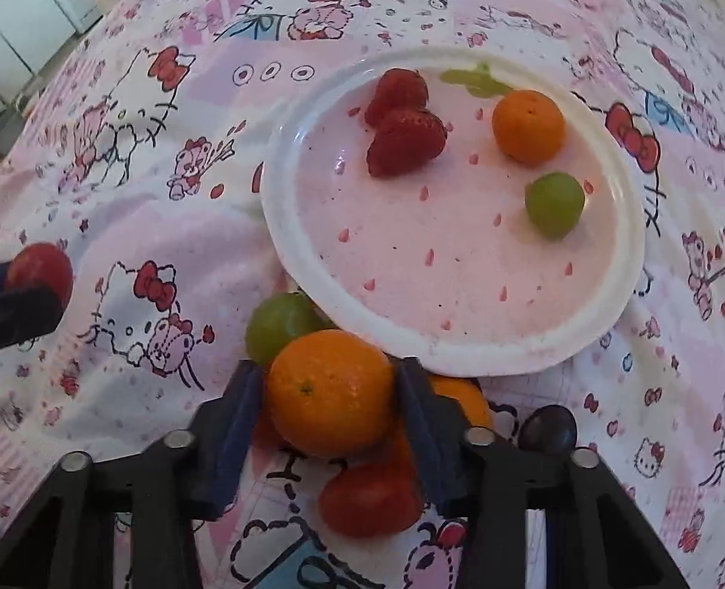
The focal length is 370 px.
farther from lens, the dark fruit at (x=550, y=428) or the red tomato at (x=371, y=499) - The dark fruit
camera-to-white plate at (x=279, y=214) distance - 16 cm
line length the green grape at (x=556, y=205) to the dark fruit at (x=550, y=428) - 10 cm
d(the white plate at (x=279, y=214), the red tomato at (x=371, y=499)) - 12 cm
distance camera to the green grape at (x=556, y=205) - 15 cm
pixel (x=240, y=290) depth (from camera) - 16 cm
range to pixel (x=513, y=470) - 7 cm
